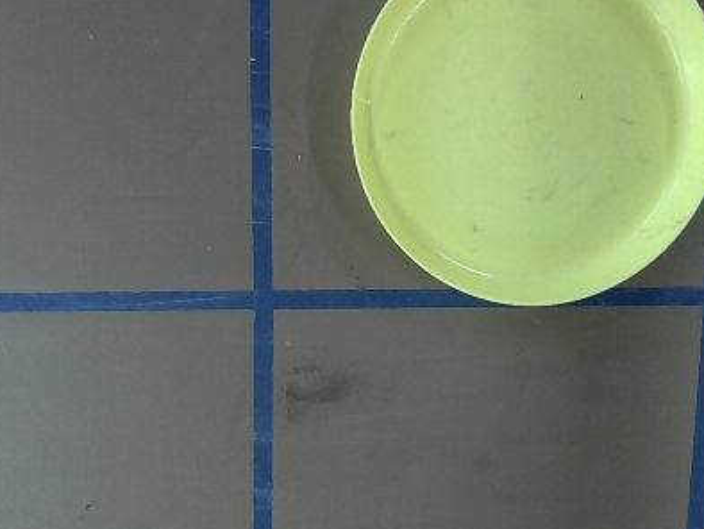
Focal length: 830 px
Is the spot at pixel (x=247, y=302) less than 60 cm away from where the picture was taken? Yes.
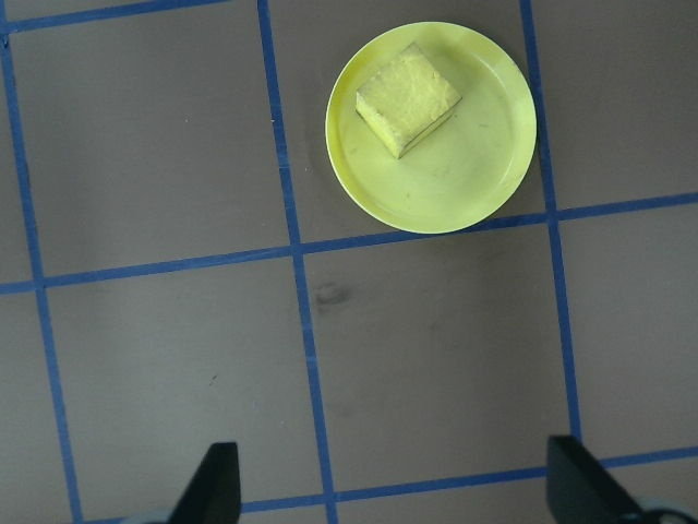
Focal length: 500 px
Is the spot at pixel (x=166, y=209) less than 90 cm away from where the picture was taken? Yes.
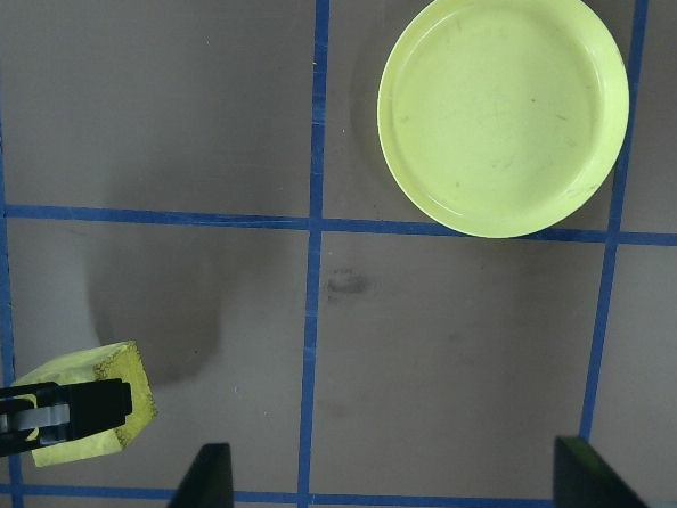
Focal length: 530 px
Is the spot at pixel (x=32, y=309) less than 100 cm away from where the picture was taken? Yes.
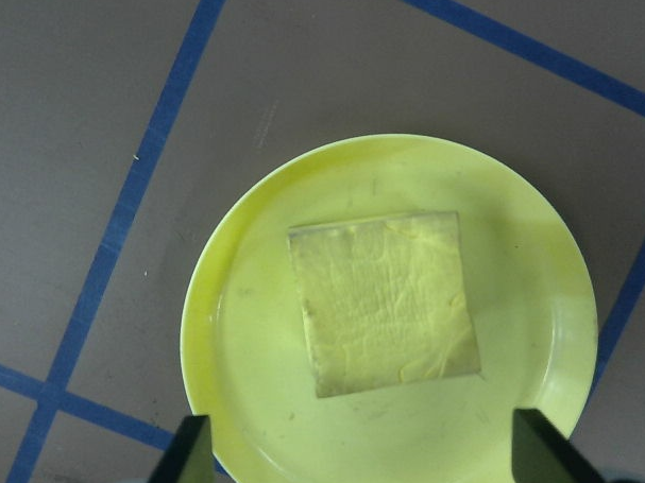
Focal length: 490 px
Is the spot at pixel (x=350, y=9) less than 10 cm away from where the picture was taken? No.
